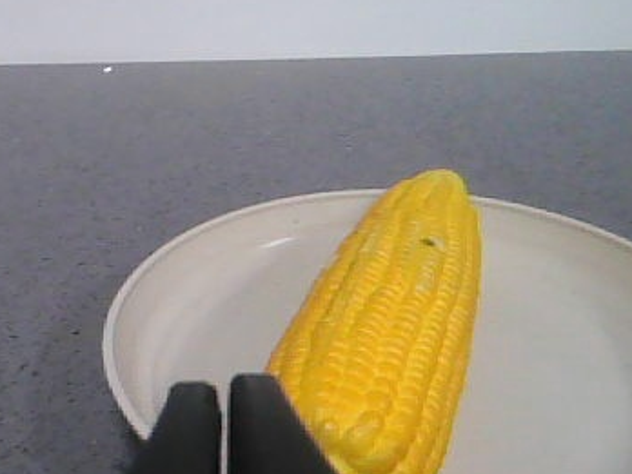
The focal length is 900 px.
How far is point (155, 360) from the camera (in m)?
0.298
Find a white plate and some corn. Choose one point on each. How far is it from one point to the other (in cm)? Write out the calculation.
White plate: pixel (614, 418), depth ≈ 26.0 cm
Corn: pixel (369, 364), depth ≈ 23.1 cm
Offset across the image ≈ 7.8 cm
Depth offset = 26.0 - 23.1 = 2.9 cm
Total distance = sqrt(offset across the image^2 + depth offset^2) = sqrt(7.8^2 + 2.9^2) = 8.3 cm
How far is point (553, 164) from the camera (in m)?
0.448
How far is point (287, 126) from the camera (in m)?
0.523
